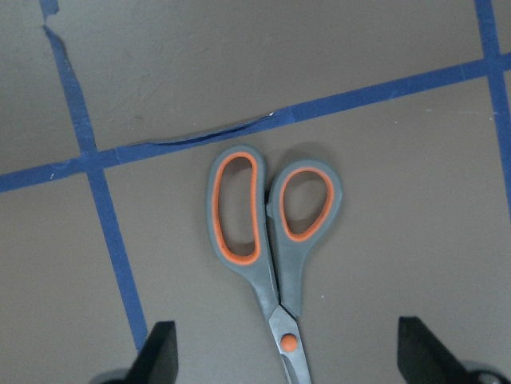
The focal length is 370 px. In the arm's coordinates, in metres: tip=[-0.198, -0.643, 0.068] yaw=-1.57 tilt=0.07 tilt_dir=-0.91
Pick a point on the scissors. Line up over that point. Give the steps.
Scissors: at (290, 260)
Where the gripper would land: (273, 286)
Offset right in the image ≈ 0.010 m
Offset up in the image ≈ 0.016 m
Image right, in the arm's axes = (cos(yaw), sin(yaw)) = (cos(-1.57), sin(-1.57)) = (0.001, -1.000)
Image up, in the arm's axes = (-sin(yaw), cos(yaw)) = (1.000, 0.001)
Move = offset right * image right + offset up * image up = 0.010 * (0.001, -1.000) + 0.016 * (1.000, 0.001) = (0.016, -0.010) m
Goal = tip + move = (-0.198, -0.643) + (0.016, -0.010) = (-0.182, -0.653) m
Length of the move = sqrt(0.016^2 + (-0.010)^2) = 0.019 m
Lined up to begin with (within 0.02 m)? 0.019 < 0.02, so yes
